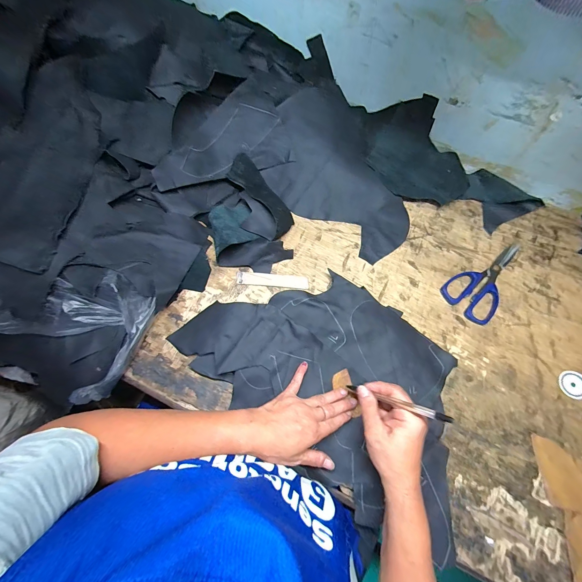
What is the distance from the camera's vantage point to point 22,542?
0.178m

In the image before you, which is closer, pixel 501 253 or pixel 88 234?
pixel 88 234

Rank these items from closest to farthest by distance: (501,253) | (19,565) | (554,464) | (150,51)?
(19,565), (554,464), (150,51), (501,253)

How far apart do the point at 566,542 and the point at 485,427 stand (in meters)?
0.149

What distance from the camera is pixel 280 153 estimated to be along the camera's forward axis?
0.495 metres

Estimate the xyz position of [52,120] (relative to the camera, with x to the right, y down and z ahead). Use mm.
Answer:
(-372, -265, 425)

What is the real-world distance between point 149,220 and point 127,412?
0.930 feet

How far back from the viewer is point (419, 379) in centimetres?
40.4

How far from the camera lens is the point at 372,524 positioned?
35.6 centimetres

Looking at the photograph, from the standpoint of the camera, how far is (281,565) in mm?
183

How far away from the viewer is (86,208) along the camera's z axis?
1.349 ft

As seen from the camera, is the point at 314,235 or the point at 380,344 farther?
the point at 314,235

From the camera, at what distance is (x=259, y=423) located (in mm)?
327

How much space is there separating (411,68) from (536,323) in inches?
18.57

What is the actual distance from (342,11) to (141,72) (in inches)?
12.98

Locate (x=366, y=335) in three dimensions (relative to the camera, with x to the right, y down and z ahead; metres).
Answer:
(0.114, 0.067, 0.414)

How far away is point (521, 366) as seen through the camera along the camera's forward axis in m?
0.424

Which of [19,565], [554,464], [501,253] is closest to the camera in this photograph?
[19,565]

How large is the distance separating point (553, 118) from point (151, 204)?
2.164ft

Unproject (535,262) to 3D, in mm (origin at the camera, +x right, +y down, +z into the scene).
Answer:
(436, -50, 486)

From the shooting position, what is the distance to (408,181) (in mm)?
504

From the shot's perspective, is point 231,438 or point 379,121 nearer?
point 231,438

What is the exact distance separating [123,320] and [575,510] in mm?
673
